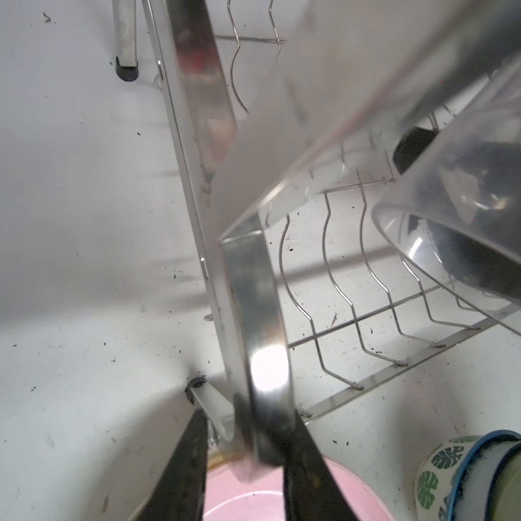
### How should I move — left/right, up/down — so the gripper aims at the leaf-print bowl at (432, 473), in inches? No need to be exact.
right 6, down 6

